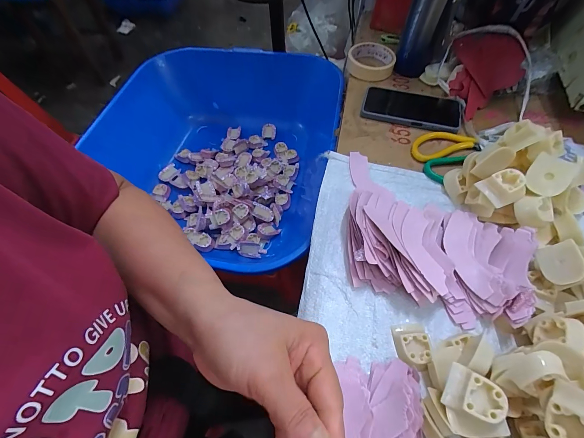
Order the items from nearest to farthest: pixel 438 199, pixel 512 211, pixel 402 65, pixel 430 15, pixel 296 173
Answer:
1. pixel 512 211
2. pixel 438 199
3. pixel 430 15
4. pixel 402 65
5. pixel 296 173

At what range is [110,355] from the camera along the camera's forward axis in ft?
0.633

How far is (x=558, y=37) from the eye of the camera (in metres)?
0.505

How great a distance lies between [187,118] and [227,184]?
0.939 feet

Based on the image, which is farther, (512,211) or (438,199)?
(438,199)

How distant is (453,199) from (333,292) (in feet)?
0.741

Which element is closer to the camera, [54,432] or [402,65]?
[54,432]

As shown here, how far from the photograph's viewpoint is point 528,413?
0.838 ft

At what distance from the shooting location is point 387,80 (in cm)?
56.2

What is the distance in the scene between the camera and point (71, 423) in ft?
0.556

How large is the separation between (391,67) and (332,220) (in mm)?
367

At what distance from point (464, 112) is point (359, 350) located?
428 millimetres

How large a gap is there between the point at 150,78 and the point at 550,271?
2.907 ft

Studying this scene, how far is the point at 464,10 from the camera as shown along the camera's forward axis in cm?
53.1

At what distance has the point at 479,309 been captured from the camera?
0.320m

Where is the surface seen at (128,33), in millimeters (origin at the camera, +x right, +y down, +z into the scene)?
(-1103, -1251, 1935)

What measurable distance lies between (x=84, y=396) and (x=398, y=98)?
59.7 centimetres

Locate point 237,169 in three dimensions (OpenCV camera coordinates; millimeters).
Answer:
(-137, -125, 726)

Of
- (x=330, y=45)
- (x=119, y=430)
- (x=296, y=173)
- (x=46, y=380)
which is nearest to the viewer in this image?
(x=46, y=380)

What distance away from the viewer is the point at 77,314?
181 millimetres

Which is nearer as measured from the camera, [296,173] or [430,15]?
[430,15]

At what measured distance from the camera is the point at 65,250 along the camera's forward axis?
196 millimetres

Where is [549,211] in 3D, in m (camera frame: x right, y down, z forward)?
(0.309, -0.009, 0.344)
